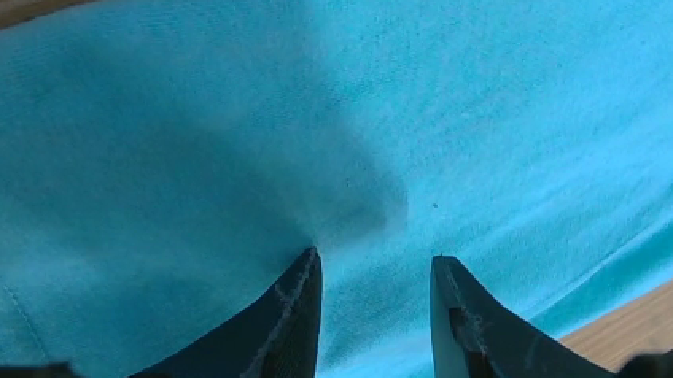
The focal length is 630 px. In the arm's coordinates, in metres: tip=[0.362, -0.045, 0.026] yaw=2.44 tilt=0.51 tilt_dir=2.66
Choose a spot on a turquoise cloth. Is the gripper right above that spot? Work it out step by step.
Turquoise cloth: at (559, 86)
Where the gripper would land: (359, 234)
Gap right in the picture ≈ 0.056 m
Gap up in the picture ≈ 0.027 m
Picture right, in the arm's axes = (cos(yaw), sin(yaw)) = (cos(2.44), sin(2.44)) = (-0.764, 0.645)
Picture up, in the arm's axes = (-sin(yaw), cos(yaw)) = (-0.645, -0.764)
Move = gap right · picture right + gap up · picture up = 0.056 · (-0.764, 0.645) + 0.027 · (-0.645, -0.764) = (-0.060, 0.015) m
New position = tip + move = (0.362, -0.045) + (-0.060, 0.015) = (0.302, -0.030) m
Length of the move = √((-0.060)² + 0.015²) = 0.062 m
Lined up (within 0.02 m)? 0.062 ≥ 0.02, so no
